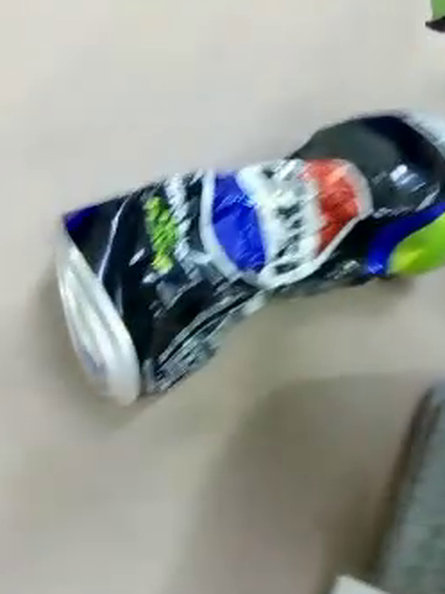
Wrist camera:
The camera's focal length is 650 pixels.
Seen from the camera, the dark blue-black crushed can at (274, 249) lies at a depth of 0.178 m.
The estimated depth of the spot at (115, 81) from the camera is 0.229 m.
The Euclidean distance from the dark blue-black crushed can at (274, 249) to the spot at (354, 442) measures 0.079 m.
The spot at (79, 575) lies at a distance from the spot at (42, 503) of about 0.025 m.
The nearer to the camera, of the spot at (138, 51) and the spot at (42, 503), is the spot at (42, 503).
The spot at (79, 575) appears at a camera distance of 0.186 m.
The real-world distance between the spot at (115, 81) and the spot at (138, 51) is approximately 0.017 m.
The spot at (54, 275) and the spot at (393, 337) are 0.120 m apart.
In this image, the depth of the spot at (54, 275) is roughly 0.208 m.
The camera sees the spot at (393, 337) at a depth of 0.228 m.
